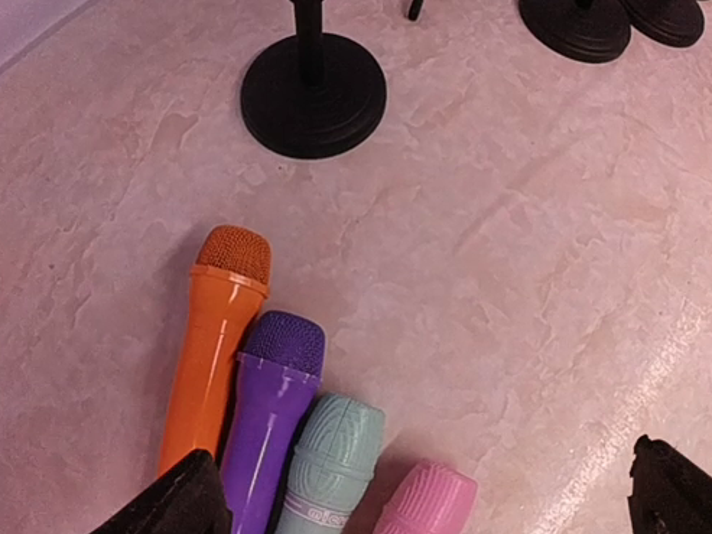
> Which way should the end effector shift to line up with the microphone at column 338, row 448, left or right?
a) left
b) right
a) left
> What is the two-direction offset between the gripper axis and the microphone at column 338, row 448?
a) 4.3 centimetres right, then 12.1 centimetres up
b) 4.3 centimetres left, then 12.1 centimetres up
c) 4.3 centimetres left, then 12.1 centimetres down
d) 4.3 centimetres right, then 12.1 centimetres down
c) 4.3 centimetres left, then 12.1 centimetres down
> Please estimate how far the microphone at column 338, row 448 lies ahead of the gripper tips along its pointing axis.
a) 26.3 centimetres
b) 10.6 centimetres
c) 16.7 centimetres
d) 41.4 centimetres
b) 10.6 centimetres
